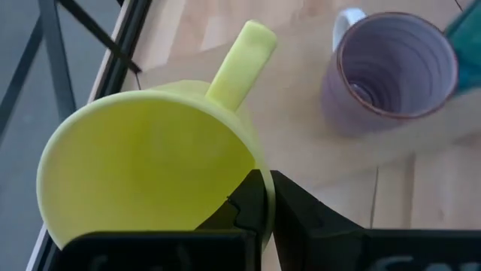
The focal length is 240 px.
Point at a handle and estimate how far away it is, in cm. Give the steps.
Location: (252, 47)
Opposite edges: (226, 56), (258, 75)
Size in the image = √((258 − 226)² + (75 − 56)²) = 37 px
Physical size ≈ 1.4 cm
Distance from the camera = focal length × physical size ÷ size in the image = 240 × 1.4 ÷ 37 = 9.1 cm
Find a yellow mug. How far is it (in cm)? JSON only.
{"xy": [151, 154], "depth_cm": 14.8}
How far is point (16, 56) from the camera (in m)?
1.379
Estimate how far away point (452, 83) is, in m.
0.171
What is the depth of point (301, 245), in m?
0.061
